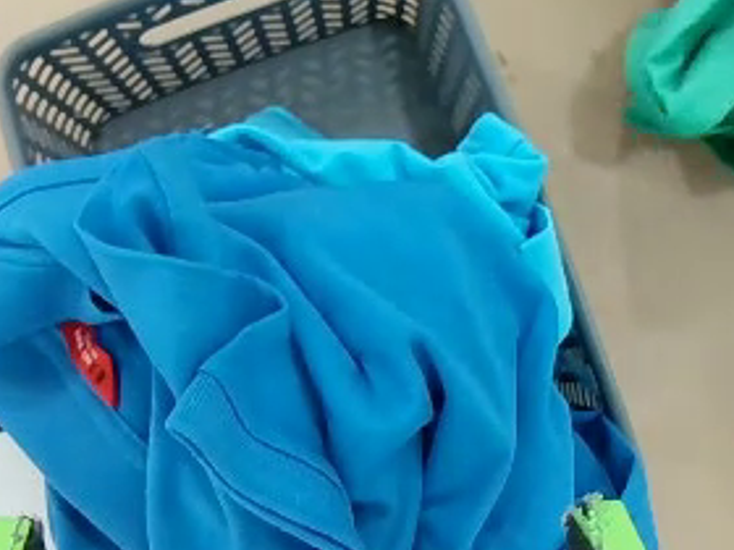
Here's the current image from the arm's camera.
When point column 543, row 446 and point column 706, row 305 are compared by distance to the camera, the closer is point column 543, row 446.
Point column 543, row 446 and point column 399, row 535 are 2.5 inches apart.
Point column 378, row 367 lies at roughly 12.5 inches from the camera.
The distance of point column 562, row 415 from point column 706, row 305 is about 8.7 inches.
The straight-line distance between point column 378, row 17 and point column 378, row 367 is 11.1 inches.
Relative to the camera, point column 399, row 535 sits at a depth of 12.8 inches.
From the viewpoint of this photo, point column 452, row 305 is 12.8 inches away.
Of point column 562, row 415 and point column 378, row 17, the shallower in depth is point column 562, row 415.
